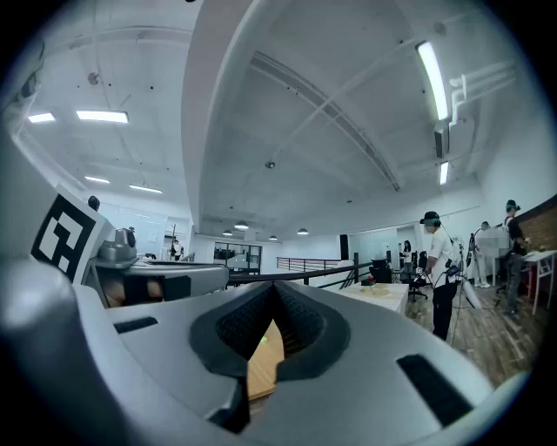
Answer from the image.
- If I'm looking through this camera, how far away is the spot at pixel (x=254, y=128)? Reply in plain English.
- It's about 2.29m away.
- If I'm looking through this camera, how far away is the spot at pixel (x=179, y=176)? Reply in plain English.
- It's about 3.77m away.
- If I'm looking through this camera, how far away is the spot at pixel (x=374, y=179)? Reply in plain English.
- It's about 3.41m away.
